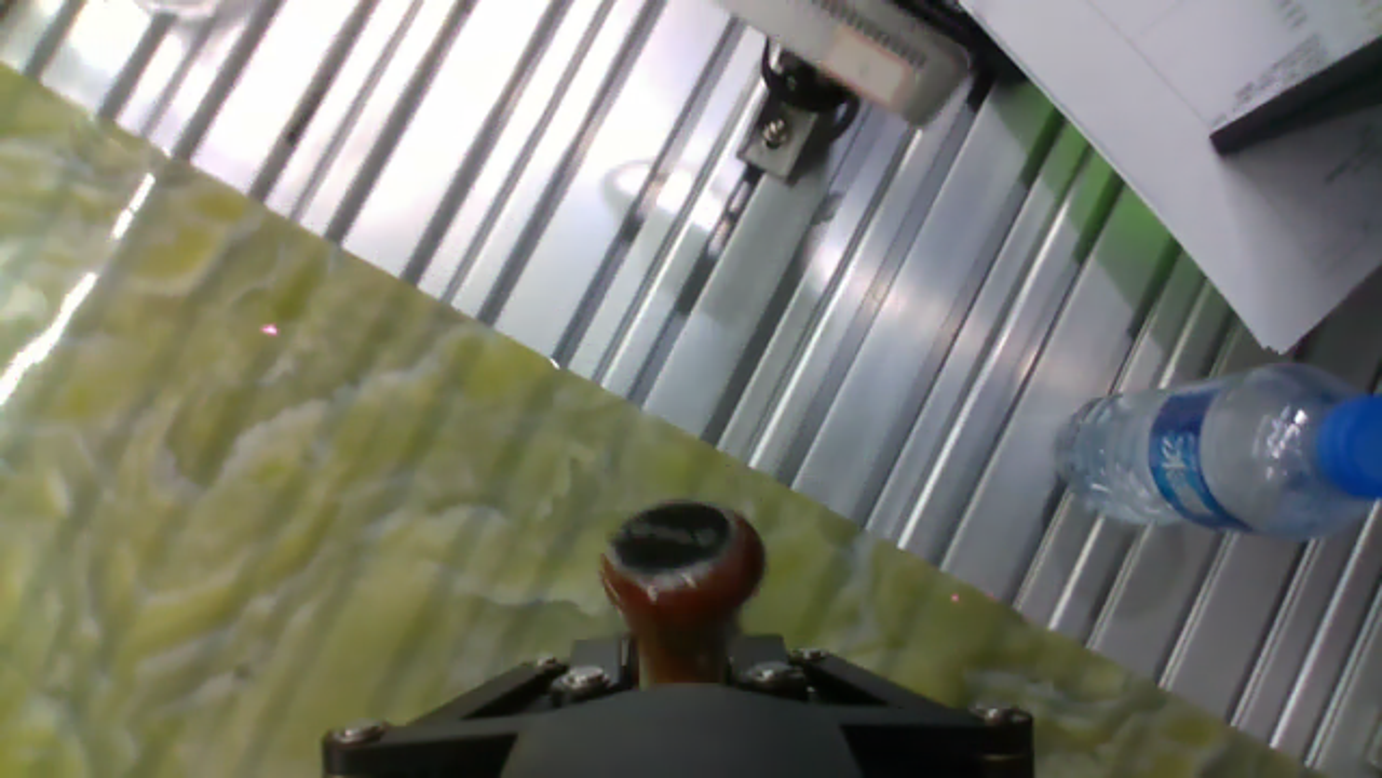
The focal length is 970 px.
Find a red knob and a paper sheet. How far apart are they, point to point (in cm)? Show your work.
Red knob: at (683, 554), depth: about 26.5 cm
Paper sheet: at (1154, 68), depth: about 43.5 cm
Offset in the image plane: about 27.7 cm
Depth offset = 43.5 - 26.5 = 17.0 cm
Straight-line distance = sqrt(offset in the image plane^2 + depth offset^2) = sqrt(27.7^2 + 17.0^2) = 32.5 cm
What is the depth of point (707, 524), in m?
0.272
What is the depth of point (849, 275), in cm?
47.0
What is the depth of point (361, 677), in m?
0.441
